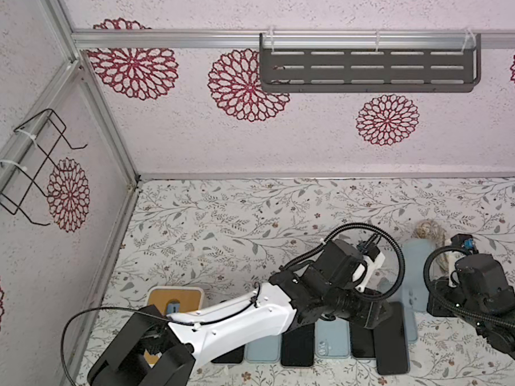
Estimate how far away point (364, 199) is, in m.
1.19
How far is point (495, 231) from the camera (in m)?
1.12
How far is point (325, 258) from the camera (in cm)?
66.6
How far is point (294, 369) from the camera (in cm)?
88.4
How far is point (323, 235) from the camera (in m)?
1.10
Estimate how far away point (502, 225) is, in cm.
113.2
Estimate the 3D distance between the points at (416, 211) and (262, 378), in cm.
59.7
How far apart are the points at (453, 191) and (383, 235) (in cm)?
63.8
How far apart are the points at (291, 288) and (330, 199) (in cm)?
58.3
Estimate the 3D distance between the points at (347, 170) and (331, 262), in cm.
65.1
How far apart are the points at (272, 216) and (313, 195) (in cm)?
13.8
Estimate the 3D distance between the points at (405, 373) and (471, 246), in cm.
30.4
